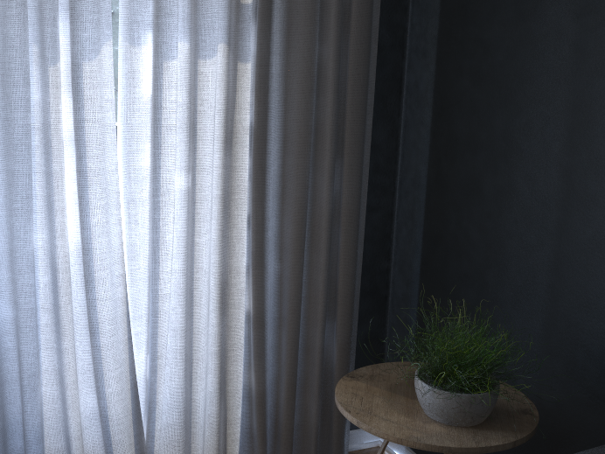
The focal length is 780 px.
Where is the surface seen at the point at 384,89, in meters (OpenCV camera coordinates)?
(0.32, -0.54, 3.03)

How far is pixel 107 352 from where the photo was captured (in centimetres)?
247

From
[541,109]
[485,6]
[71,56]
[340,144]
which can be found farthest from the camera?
[340,144]

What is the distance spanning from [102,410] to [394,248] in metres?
1.33

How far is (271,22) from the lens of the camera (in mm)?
2535

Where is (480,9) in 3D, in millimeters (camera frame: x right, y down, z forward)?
(604, -741, 2649)

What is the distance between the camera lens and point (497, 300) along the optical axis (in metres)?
2.66

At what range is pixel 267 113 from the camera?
2.59m

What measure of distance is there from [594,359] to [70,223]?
1.62 m

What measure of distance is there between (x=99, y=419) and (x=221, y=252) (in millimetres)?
687

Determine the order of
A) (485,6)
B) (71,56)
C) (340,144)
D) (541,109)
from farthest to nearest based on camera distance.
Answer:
(340,144)
(485,6)
(541,109)
(71,56)

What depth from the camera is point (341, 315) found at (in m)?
2.90

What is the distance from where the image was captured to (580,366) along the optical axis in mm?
2349

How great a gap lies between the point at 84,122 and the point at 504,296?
147 centimetres

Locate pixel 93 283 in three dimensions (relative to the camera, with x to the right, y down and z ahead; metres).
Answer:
(-0.66, 0.18, 2.41)

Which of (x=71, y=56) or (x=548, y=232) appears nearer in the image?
(x=71, y=56)

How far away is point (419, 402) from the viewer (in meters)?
2.34

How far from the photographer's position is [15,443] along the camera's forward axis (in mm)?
2462

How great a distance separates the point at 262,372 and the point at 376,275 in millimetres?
681

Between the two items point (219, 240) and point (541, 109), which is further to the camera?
point (219, 240)

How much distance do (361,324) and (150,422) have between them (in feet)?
3.24

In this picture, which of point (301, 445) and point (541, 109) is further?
point (301, 445)

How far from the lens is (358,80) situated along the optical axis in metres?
2.73
